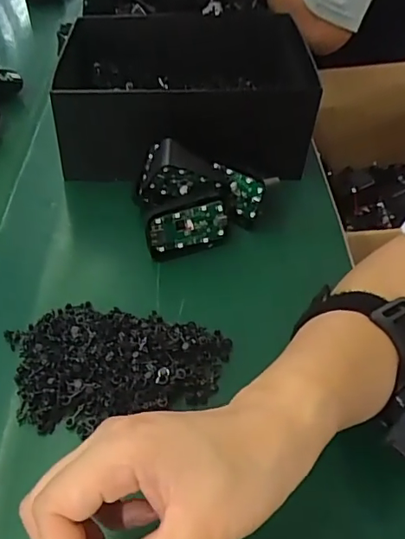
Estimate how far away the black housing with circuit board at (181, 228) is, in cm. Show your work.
Edges: (145, 239), (228, 216)
Physical span: about 7.0 cm
Apparent span = sqrt((228 - 145)^2 + (239 - 216)^2) = 86 px
Focal length: about 500 px
Distance = focal length * physical span / apparent span = 500 * 7.0 / 86 = 40.7 cm
